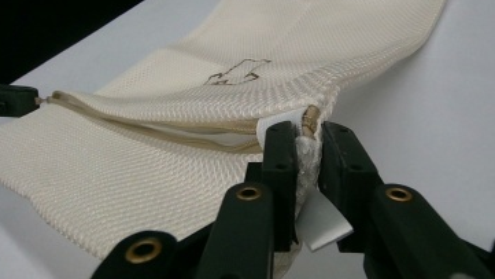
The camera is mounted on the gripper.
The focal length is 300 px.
Question: Does the left side of the frame lie nearer to the cloth at pixel [128, 171] than the right side does?
Answer: yes

Question: Which side of centre, left or right, is the only one the part of the cloth at pixel [128, 171] is absent from?
Answer: right

